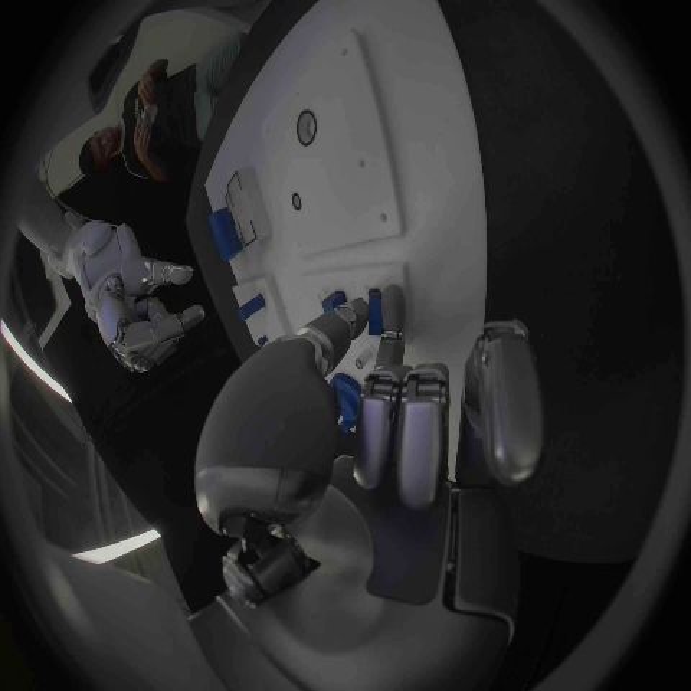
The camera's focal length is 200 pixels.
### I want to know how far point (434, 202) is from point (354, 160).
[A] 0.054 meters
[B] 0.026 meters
[A] 0.054 meters

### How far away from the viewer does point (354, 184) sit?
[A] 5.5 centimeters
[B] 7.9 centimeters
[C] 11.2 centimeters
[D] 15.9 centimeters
[C] 11.2 centimeters

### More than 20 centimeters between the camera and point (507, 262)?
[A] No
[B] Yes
[A] No

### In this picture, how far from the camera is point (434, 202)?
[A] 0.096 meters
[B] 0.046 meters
[A] 0.096 meters

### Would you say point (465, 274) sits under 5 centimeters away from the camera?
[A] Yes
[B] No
[B] No

